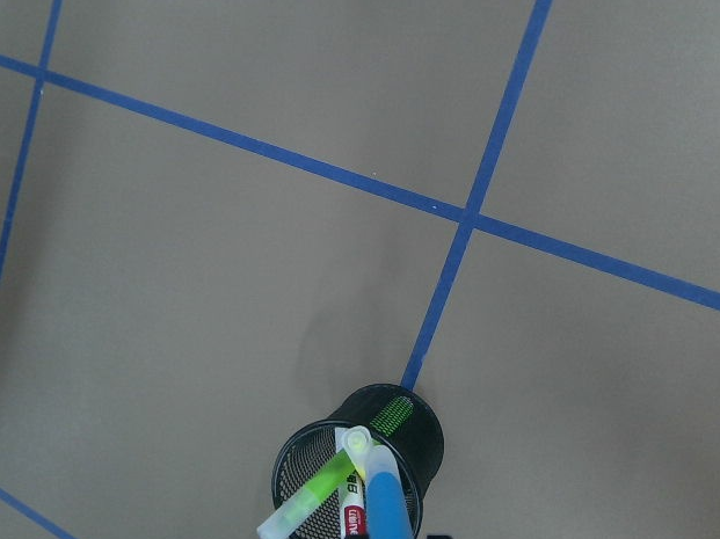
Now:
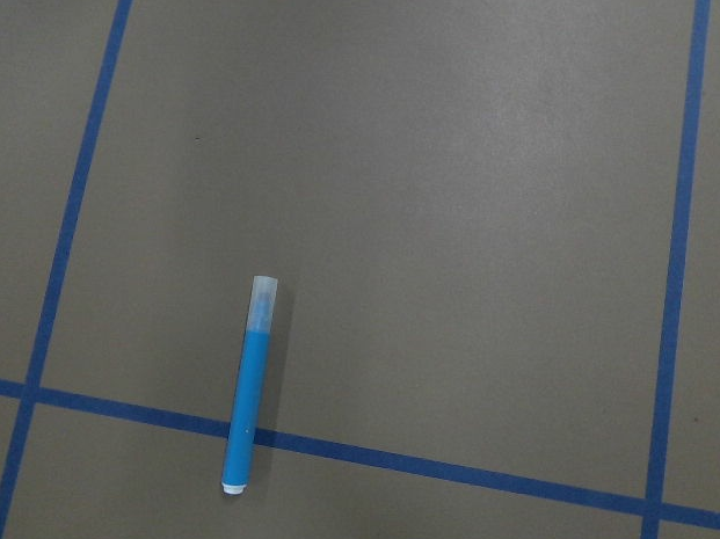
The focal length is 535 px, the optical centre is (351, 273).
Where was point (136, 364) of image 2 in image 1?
[583, 206]
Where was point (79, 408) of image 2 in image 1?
[517, 240]
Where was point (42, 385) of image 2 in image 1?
[482, 212]
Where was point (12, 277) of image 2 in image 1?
[460, 103]
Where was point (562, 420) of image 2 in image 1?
out of view
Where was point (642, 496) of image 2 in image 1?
out of view
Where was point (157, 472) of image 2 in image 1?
[590, 313]
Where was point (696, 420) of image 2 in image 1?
out of view
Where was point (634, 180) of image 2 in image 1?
out of view
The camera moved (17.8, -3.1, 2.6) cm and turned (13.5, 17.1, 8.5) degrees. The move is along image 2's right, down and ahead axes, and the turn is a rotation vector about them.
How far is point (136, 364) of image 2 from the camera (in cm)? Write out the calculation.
In image 1: (583, 206)
Lens distortion: small
Without the rotation = (583, 206) rotated by (-13.5, -17.1, -8.5) degrees = (407, 314)
Disparity in x = 407 - 136 = 271 px
Pixels from centre = 407 - 351 = 56 px
Depth = (focal length * move right - pixels from centre * move ahead) / disparity = (535 * 17.8 - 56 * 2.6) / 271 = (9523 - 145.6) / 271 = 9377.4 / 271 = 34.6 cm
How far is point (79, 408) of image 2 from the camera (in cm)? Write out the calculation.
In image 1: (517, 240)
Lens distortion: small
Without the rotation = (517, 240) rotated by (-13.5, -17.1, -8.5) degrees = (356, 354)
Disparity in x = 356 - 79 = 277 px
Pixels from centre = 356 - 351 = 5 px
Depth = (focal length * move right - pixels from centre * move ahead) / disparity = (535 * 17.8 - 5 * 2.6) / 277 = (9523 - 13) / 277 = 9510 / 277 = 34.3 cm
